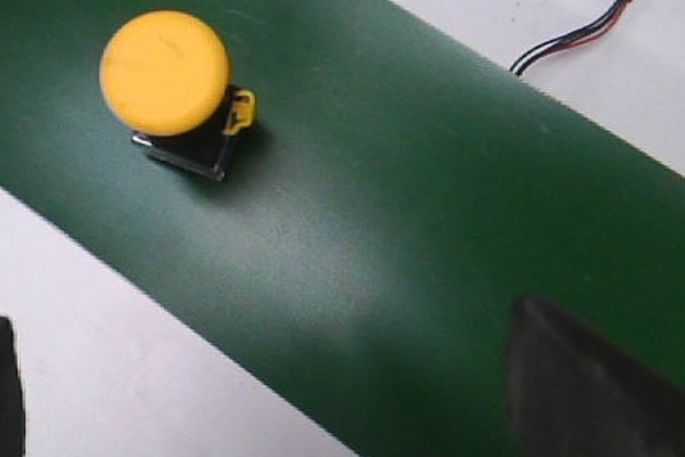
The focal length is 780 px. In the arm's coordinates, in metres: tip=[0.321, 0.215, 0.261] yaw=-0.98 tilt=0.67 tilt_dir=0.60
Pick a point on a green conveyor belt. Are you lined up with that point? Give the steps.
Green conveyor belt: pixel (410, 188)
Spot straight below the gripper: (277, 391)
Offset right in the picture ~ 0.051 m
Offset up in the picture ~ 0.071 m
Picture right, in the arm's axes = (cos(yaw), sin(yaw)) = (cos(-0.98), sin(-0.98)) = (0.557, -0.830)
Picture up, in the arm's axes = (-sin(yaw), cos(yaw)) = (0.830, 0.557)
Move = offset right * picture right + offset up * picture up = 0.051 * (0.557, -0.830) + 0.071 * (0.830, 0.557) = (0.087, -0.003) m
Target = tip + move = (0.321, 0.215) + (0.087, -0.003) = (0.408, 0.212) m
Distance to move = sqrt(0.087**2 + (-0.003)**2) = 0.087 m
Lined up (within 0.02 m)? 0.087 >= 0.02, so no
